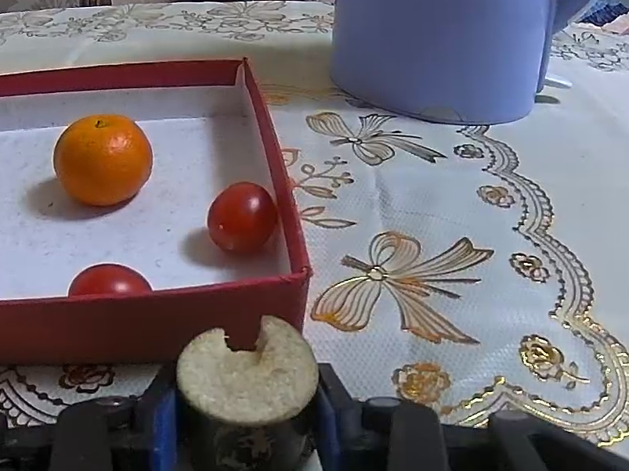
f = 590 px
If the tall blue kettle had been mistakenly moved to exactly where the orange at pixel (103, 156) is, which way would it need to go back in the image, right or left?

right

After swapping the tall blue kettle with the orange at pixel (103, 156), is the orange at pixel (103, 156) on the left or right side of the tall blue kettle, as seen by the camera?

right

